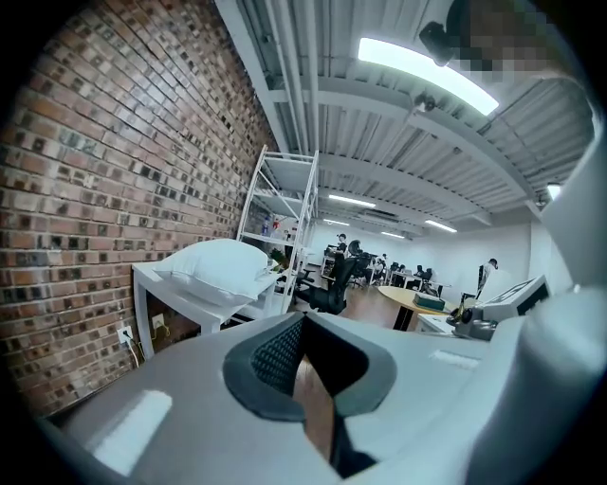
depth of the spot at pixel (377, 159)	94.0 inches
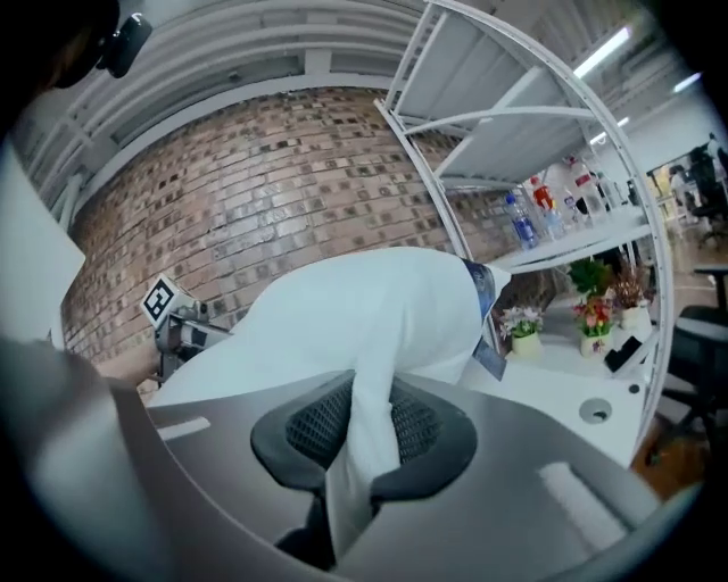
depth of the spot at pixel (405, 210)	25.5 inches
